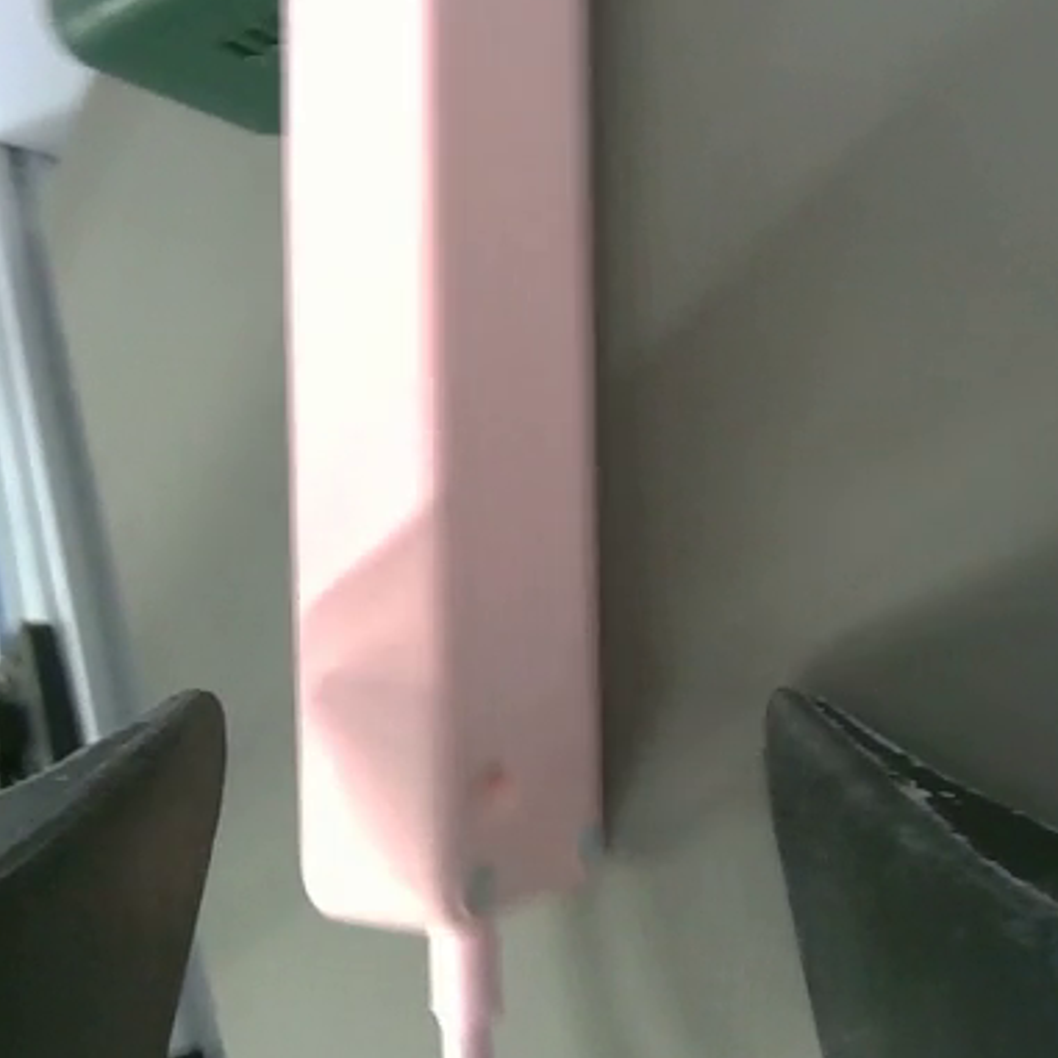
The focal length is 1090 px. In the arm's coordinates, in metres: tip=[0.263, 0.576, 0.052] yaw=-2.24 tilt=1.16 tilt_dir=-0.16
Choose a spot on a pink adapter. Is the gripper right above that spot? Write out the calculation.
Pink adapter: pixel (431, 1)
Spot straight below the gripper: (494, 712)
Error right in the picture ~ 0.002 m
Error up in the picture ~ 0.094 m
Picture right, in the arm's axes = (cos(yaw), sin(yaw)) = (cos(-2.24), sin(-2.24)) = (-0.620, -0.784)
Picture up, in the arm's axes = (-sin(yaw), cos(yaw)) = (0.784, -0.620)
Move = error right * picture right + error up * picture up = 0.002 * (-0.620, -0.784) + 0.094 * (0.784, -0.620) = (0.072, -0.060) m
New position = tip + move = (0.263, 0.576) + (0.072, -0.060) = (0.335, 0.516) m
Length of the move = sqrt(0.072**2 + (-0.060)**2) = 0.094 m
Lined up (within 0.02 m)? 0.094 >= 0.02, so no
